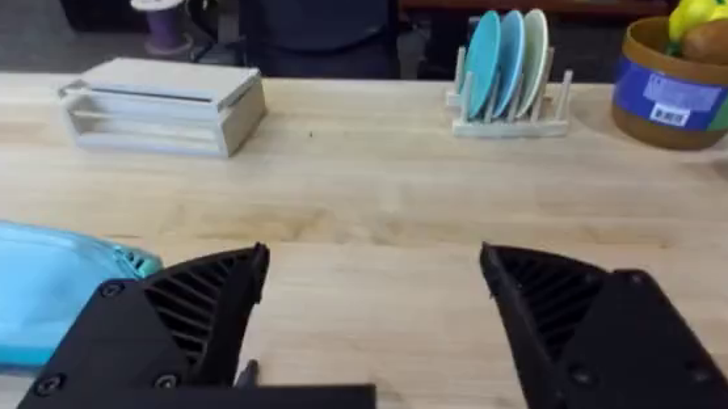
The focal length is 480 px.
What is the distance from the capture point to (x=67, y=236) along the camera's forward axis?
0.282 meters

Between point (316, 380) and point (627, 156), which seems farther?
point (627, 156)

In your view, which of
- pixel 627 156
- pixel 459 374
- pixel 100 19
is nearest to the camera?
pixel 459 374

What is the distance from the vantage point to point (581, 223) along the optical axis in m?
0.418

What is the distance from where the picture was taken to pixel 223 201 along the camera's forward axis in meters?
0.454

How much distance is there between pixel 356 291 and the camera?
367 millimetres

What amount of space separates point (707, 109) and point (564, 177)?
0.491 ft

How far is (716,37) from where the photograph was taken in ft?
1.528

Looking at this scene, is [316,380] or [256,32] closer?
[316,380]

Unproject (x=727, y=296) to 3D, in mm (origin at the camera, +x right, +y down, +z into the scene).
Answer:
(270, 69, 353)

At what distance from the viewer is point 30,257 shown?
28.1 cm

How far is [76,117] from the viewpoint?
524 millimetres

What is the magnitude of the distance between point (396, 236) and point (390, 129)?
0.179m

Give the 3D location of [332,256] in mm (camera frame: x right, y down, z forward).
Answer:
(-26, 43, 397)

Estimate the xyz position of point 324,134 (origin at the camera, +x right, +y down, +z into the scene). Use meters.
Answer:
(-0.044, -0.079, 0.543)

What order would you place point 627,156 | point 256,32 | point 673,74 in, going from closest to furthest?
point 673,74, point 627,156, point 256,32

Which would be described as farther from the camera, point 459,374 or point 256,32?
point 256,32

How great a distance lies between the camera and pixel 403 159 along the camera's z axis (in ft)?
1.649

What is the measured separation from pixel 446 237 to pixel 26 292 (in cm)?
29.8

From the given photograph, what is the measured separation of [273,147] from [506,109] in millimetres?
257

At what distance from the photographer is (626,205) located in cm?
43.7

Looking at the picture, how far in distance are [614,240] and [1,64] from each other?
3451 millimetres

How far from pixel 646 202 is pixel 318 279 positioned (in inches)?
12.11
